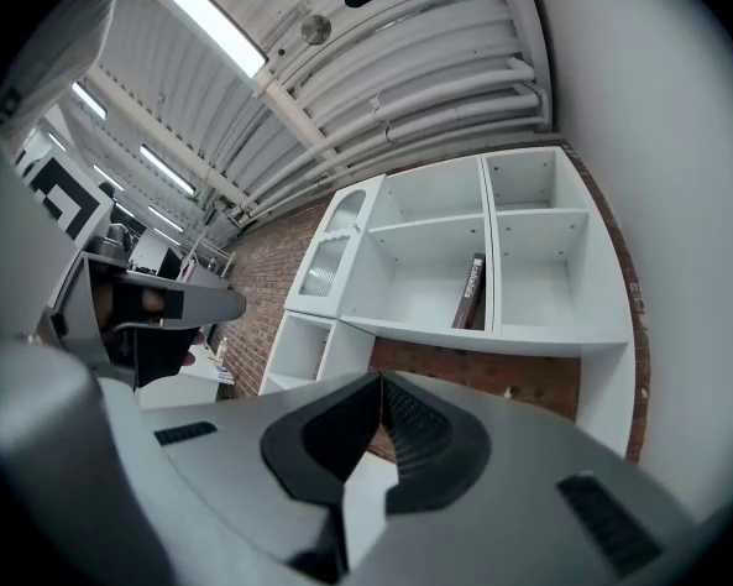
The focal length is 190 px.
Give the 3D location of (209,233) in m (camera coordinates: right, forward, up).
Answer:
(-4.138, 3.986, 1.506)

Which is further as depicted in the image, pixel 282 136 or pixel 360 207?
pixel 282 136

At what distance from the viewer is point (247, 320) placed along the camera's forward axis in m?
1.606

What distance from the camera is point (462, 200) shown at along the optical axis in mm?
698

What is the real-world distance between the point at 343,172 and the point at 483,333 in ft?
5.472

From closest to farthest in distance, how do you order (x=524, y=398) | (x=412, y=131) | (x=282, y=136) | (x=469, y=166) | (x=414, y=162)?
(x=524, y=398) → (x=469, y=166) → (x=412, y=131) → (x=414, y=162) → (x=282, y=136)

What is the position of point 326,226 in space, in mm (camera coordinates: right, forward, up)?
(-177, 791, 291)

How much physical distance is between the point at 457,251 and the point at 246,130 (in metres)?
2.656

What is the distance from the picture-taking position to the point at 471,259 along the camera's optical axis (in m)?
0.592

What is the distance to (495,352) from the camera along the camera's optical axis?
50.8 cm

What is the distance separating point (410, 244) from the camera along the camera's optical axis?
24.68 inches

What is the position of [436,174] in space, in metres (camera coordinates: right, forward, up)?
(0.277, 0.632, 0.470)

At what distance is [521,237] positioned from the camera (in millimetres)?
423

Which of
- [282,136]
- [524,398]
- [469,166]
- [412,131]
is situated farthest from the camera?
[282,136]

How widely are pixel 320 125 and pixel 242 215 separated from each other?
2.097 metres

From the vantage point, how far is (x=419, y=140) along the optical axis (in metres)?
1.018

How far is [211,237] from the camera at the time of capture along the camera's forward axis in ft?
13.597

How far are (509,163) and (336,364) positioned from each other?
890 millimetres

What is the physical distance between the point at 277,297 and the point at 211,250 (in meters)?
2.619

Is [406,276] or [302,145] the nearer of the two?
[406,276]

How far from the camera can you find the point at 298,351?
0.744m

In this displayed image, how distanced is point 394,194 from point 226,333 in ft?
7.141

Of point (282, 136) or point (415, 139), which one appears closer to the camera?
point (415, 139)
